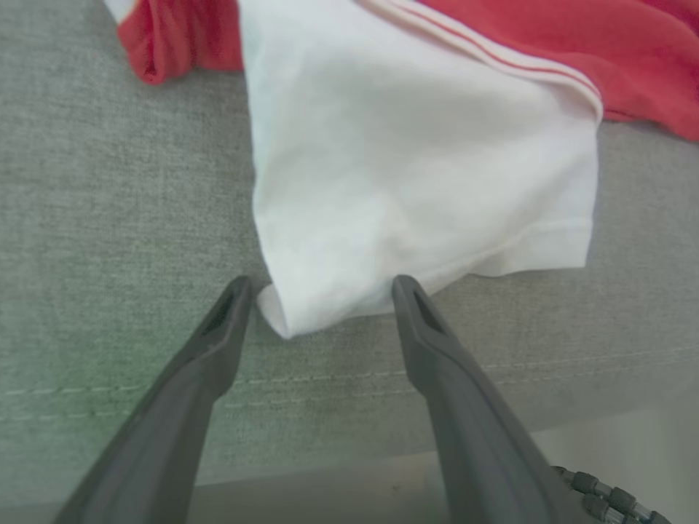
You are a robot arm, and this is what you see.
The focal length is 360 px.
how far between the point at (675,245) and the point at (389,98)
(in millimeters) Reply in plain English.
=> Approximately 181 millimetres.
If I drew a straight line from the point at (625,356) to the point at (671,140), how long would it be (millimeters)? Reply in plain English.
=> Around 119 millimetres, point to point.
Which one is more distant from the lens: the point at (330,439) or the point at (625,356)? Reply in plain English.
=> The point at (625,356), I'd say.
Camera distance of the point at (675,245) (millimeters)? Reply in plain English.
=> It's 190 millimetres away.
From the camera, how far is the point at (389,98) (millimeters)? Reply in plain English.
=> 106 millimetres from the camera.
Estimate depth: the point at (62,396). (in millimeters) Reply in plain English.
=> Maybe 85 millimetres.
